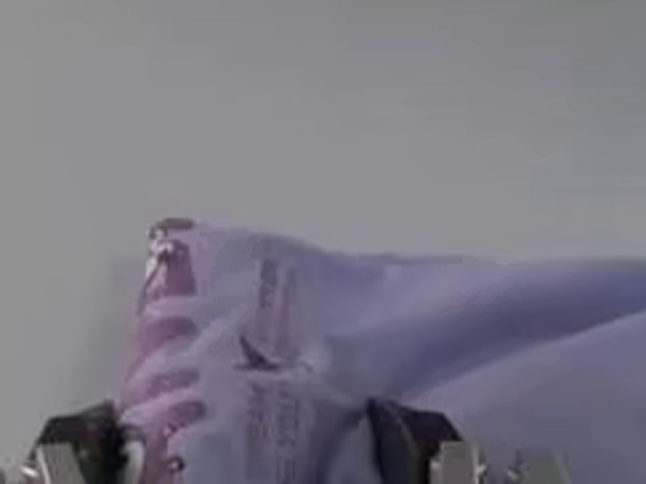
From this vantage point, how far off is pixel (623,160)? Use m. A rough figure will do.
0.41 m.
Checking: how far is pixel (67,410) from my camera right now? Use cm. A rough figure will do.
23 cm.
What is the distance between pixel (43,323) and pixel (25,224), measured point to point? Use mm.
49 mm.
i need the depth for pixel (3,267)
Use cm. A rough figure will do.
27 cm.
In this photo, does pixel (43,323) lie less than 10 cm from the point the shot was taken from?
No.
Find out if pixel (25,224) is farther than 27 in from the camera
No.
